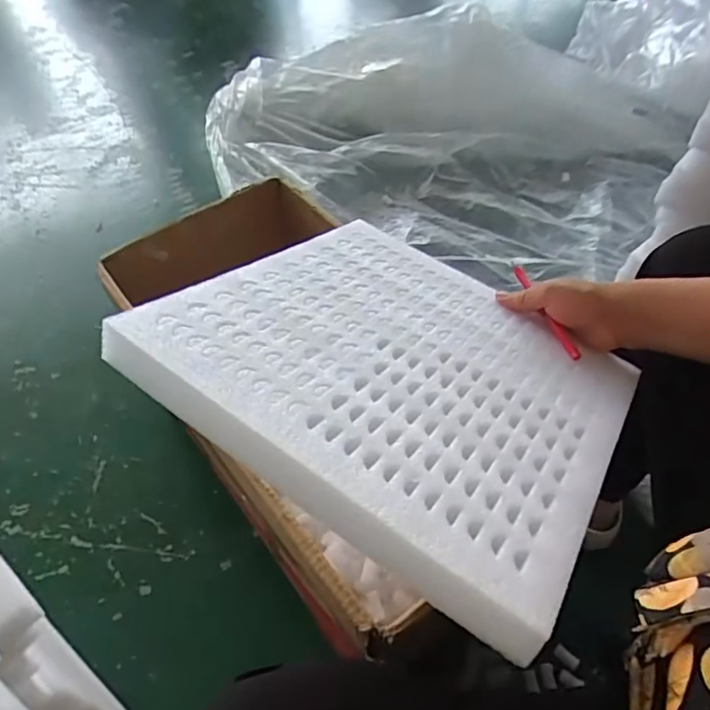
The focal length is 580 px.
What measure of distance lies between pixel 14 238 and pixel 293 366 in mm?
1359

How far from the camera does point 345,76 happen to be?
164.0cm

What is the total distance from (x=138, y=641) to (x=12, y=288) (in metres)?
0.895

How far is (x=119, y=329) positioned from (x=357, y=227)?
1.081ft

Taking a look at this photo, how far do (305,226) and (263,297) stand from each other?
47.3 cm

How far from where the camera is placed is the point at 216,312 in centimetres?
44.7

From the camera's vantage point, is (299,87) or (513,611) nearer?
(513,611)

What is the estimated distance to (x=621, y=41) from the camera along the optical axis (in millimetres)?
1602

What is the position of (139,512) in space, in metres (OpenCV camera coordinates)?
(-0.344, 0.252, 0.929)

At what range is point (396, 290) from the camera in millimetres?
557

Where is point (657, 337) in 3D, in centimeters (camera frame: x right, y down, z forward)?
(27.3, -1.6, 52.3)

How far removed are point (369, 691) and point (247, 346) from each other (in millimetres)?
286

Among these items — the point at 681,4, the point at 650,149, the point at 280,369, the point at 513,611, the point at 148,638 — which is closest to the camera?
the point at 513,611

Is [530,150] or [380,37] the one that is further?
[380,37]

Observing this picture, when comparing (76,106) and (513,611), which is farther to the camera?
(76,106)

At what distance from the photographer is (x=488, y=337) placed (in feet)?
1.730

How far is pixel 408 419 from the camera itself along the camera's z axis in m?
0.406

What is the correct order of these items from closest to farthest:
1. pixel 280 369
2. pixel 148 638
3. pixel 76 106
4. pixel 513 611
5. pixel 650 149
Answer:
pixel 513 611 → pixel 280 369 → pixel 148 638 → pixel 650 149 → pixel 76 106

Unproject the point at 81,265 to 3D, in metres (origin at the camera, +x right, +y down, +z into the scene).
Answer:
(-0.648, -0.213, 1.379)

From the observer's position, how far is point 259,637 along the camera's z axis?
0.825 m

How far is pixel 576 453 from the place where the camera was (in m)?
0.427

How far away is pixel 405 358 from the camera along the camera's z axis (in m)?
0.467

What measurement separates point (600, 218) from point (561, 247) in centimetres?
13.6
